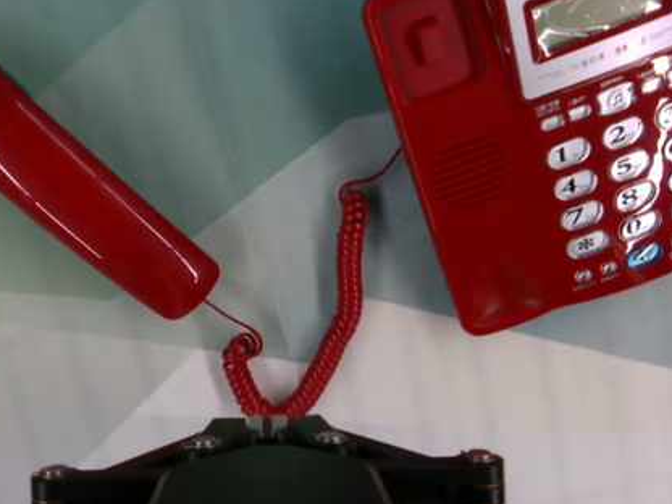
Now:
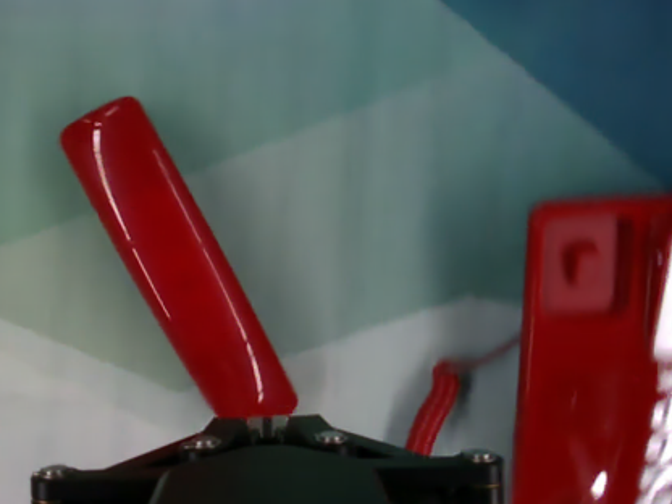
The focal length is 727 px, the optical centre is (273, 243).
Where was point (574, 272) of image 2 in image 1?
[421, 51]
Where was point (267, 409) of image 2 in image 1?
[192, 283]
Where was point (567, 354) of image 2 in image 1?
[445, 131]
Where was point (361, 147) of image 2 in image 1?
[193, 7]
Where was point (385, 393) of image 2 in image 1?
[304, 234]
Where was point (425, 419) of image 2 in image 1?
[345, 245]
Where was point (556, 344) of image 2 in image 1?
[431, 126]
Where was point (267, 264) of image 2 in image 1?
[148, 151]
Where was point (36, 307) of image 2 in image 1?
out of view
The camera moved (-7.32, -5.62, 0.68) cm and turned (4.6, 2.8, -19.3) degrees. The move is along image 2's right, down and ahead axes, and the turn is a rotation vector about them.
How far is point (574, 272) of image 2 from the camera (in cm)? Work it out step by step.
Same point in image 1: (421, 51)
Lens distortion: small
Corrected for the turn = (421, 51) rotated by (-4.6, -2.8, 19.3) degrees = (427, 165)
Parallax in x = 427 − 574 = -147 px
Pixels from centre = 427 − 273 = 154 px
Depth = (focal length × move right − pixels from centre × move ahead) ÷ parallax = (727 × (-7.32) − 154 × 0.68) ÷ (-147) = (-5321.64 − 104.72) ÷ (-147) = -5426.36 ÷ (-147) = 36.9 cm
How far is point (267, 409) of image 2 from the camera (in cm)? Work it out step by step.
Same point in image 1: (192, 283)
Lens distortion: small
Corrected for the turn = (192, 283) rotated by (-4.6, -2.8, 19.3) degrees = (137, 306)
Parallax in x = 137 − 267 = -130 px
Pixels from centre = 137 − 273 = -136 px
Depth = (focal length × move right − pixels from centre × move ahead) ÷ parallax = (727 × (-7.32) − (-136) × 0.68) ÷ (-130) = (-5321.64 − (-92.48)) ÷ (-130) = -5229.16 ÷ (-130) = 40.2 cm
